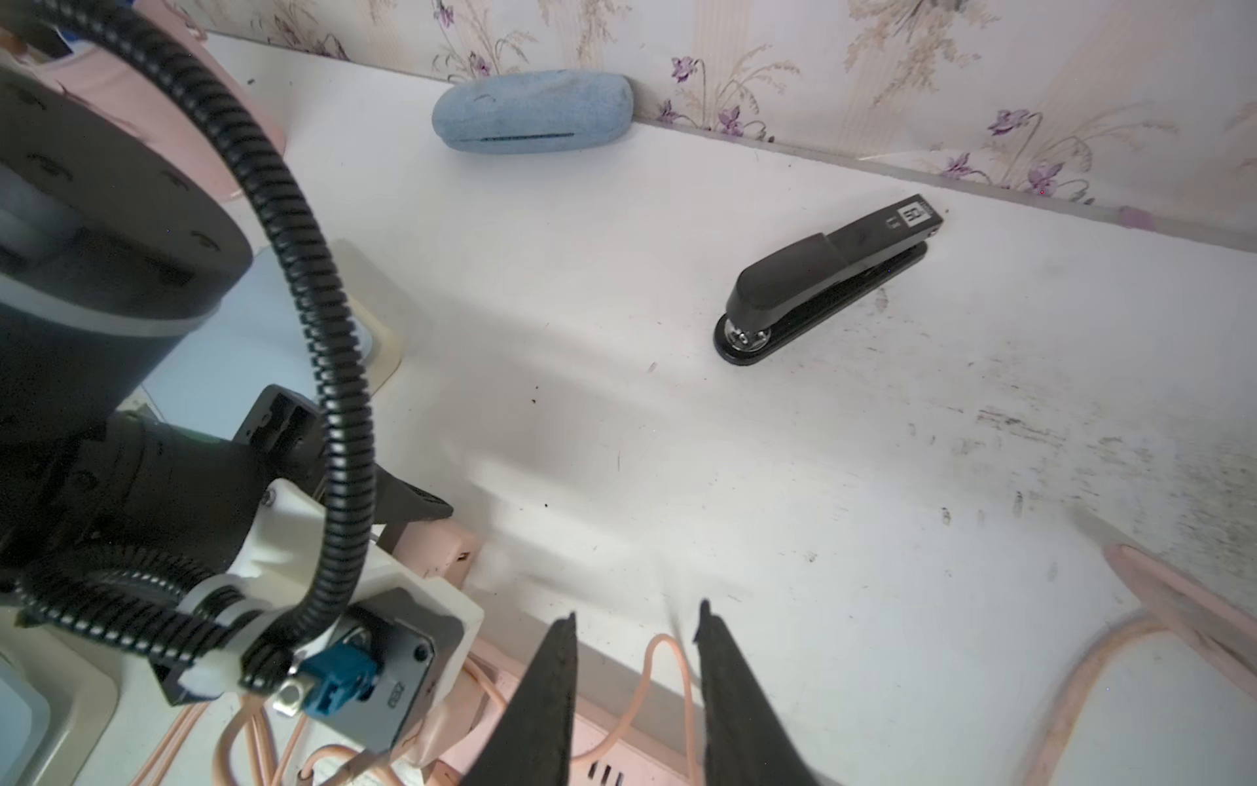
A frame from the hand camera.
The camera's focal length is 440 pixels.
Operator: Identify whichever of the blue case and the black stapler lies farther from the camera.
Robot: the blue case
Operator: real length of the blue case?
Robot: 15.9 centimeters
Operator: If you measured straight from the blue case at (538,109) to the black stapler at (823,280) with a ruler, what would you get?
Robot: 24.3 centimeters
